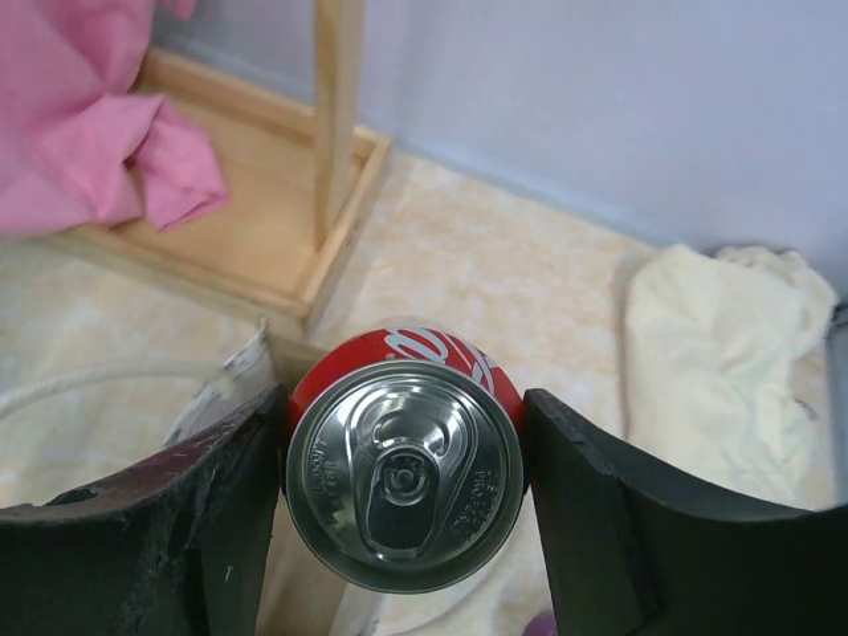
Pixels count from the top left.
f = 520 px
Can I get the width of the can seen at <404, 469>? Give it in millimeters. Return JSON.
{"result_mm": 53}
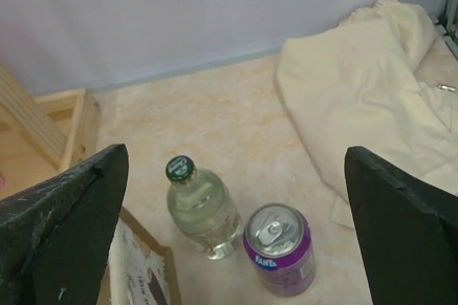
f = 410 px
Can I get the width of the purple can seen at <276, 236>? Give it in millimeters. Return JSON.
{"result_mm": 59}
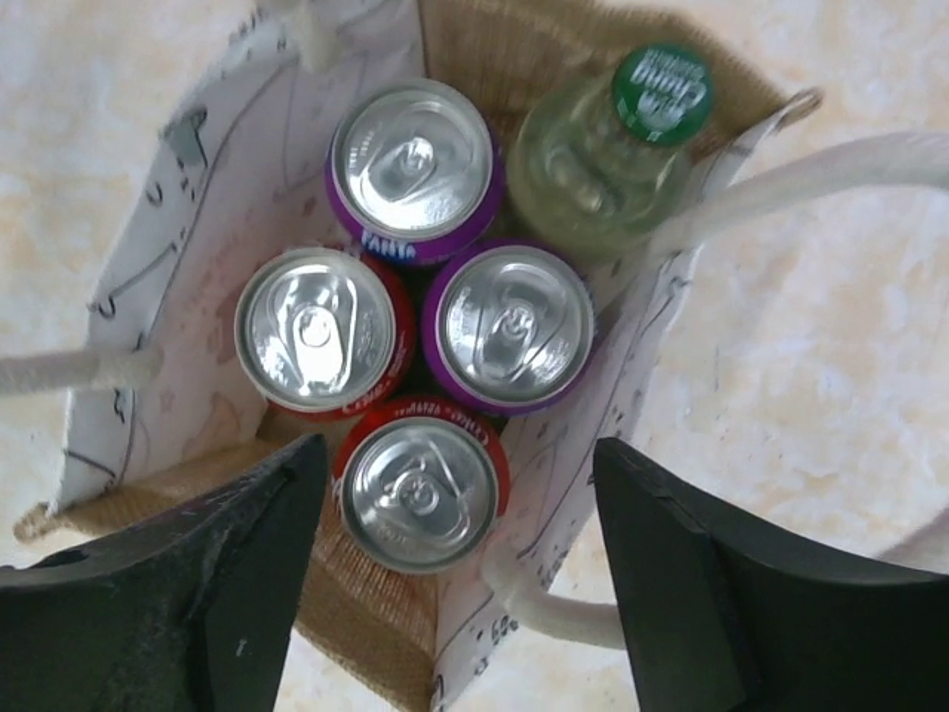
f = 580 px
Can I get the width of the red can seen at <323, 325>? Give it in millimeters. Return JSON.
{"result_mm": 60}
